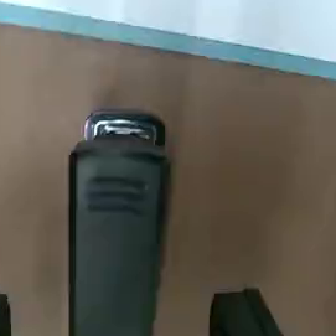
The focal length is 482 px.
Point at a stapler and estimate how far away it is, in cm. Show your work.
Location: (118, 270)
Endpoints: (70, 255), (163, 257)
Size in pixels = √((163 − 70)² + (257 − 255)²) = 93 px
Physical size ≈ 3.6 cm
Distance = focal length × physical size ÷ size in pixels = 482 × 3.6 ÷ 93 = 18.7 cm
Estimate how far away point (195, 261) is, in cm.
24.6
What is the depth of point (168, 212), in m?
0.243
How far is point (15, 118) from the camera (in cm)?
23.3
